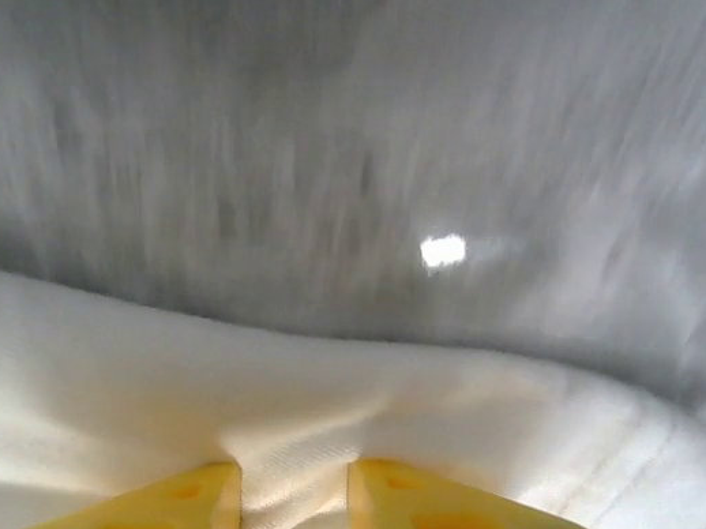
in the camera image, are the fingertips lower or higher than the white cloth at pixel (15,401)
lower

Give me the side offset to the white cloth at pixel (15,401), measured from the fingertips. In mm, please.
40 left

